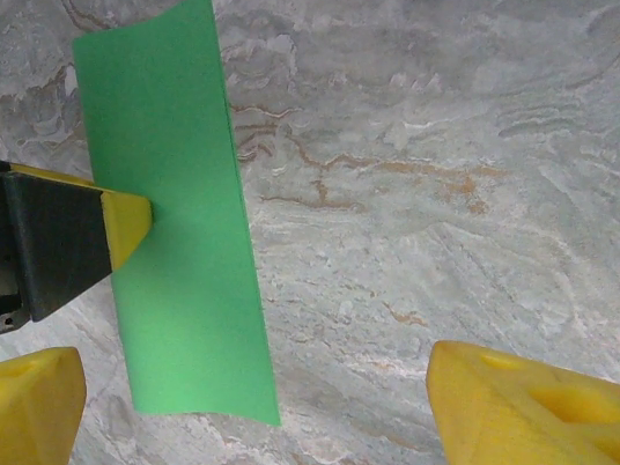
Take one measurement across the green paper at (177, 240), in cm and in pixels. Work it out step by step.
True span ≈ 20.0 cm
Endpoints: (141, 24), (206, 410)
Span in pixels = √((206 - 141)² + (410 - 24)²) = 391 px
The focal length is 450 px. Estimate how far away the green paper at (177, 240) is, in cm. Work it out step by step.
Distance = focal length · true span / span in pixels = 450 · 20.0 / 391 = 23.0 cm
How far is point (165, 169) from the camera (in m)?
0.226
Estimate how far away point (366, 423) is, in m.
0.169
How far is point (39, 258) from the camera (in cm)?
17.7
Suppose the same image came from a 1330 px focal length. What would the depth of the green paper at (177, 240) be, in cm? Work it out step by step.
Distance = focal length · true span / span in pixels = 1330 · 20.0 / 391 = 68.0 cm
